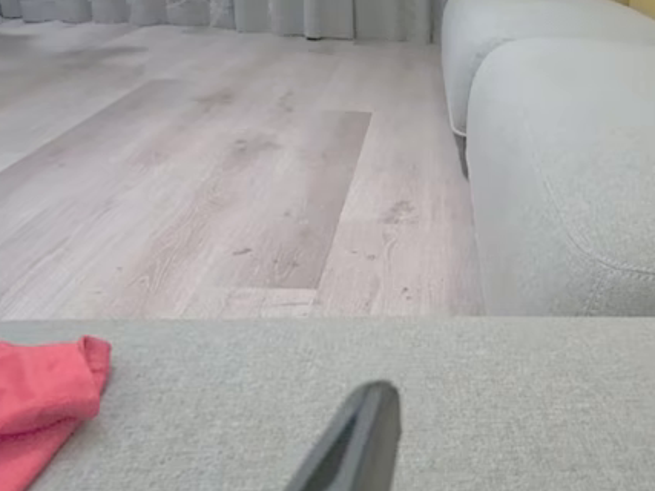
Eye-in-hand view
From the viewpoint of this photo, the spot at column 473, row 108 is 144.9 centimetres away.
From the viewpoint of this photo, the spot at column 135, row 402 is 34.0 centimetres away.
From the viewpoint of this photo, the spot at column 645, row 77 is 107.5 centimetres away.
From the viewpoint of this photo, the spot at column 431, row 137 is 210.7 centimetres away.
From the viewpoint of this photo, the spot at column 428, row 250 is 141.0 centimetres away.
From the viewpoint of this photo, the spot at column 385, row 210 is 159.4 centimetres away.
